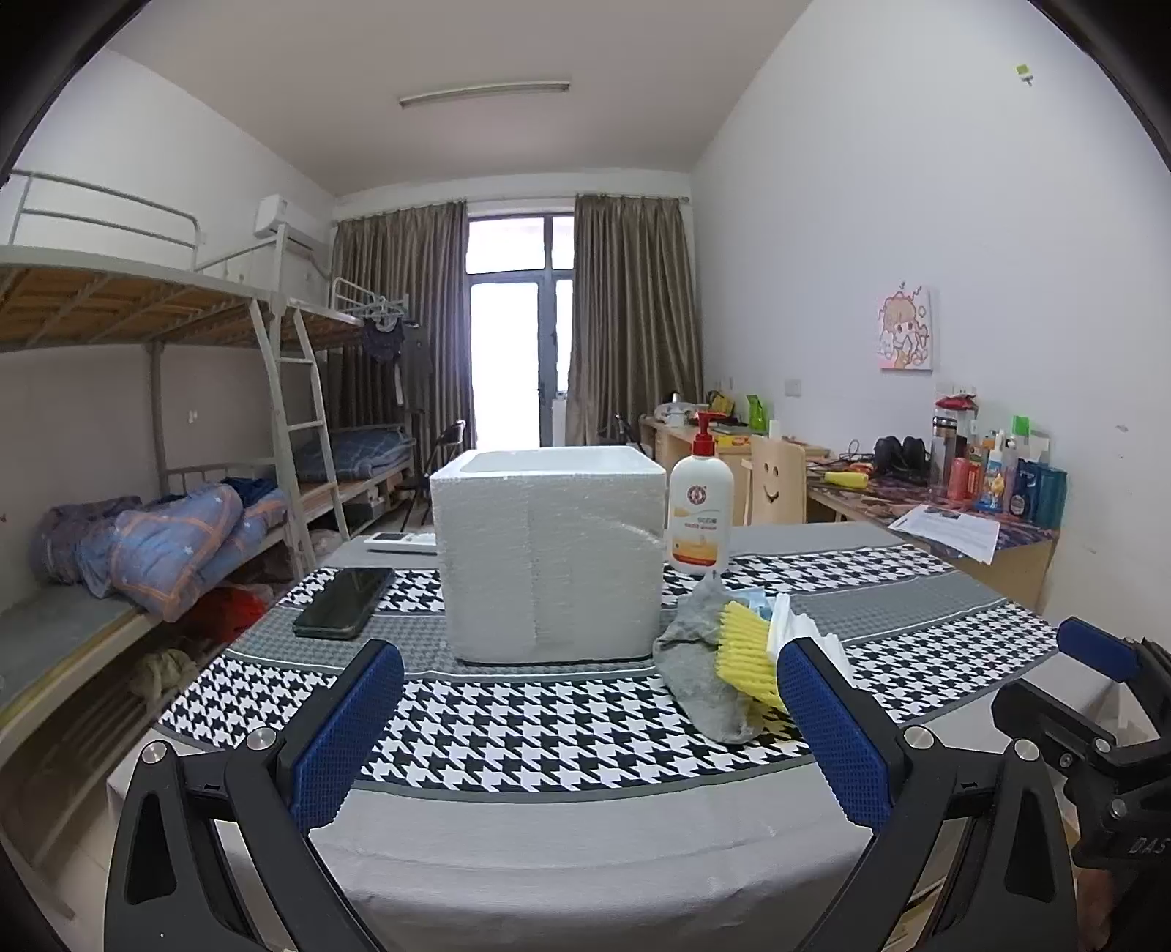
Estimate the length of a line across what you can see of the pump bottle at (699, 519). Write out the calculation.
Real span ≈ 17.9 cm
Opposite edges: (696, 574), (705, 425)
Apparent span = √((705 − 696)² + (574 − 425)²) = 149 px
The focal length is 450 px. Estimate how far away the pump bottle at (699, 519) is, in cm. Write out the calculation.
Depth = focal length × real span / apparent span = 450 × 17.9 / 149 = 54.1 cm
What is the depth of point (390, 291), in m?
3.372
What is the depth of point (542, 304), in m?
3.660
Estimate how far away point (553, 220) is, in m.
3.476
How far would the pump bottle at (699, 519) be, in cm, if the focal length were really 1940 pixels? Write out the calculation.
Depth = focal length × real span / apparent span = 1940 × 17.9 / 149 = 233.1 cm
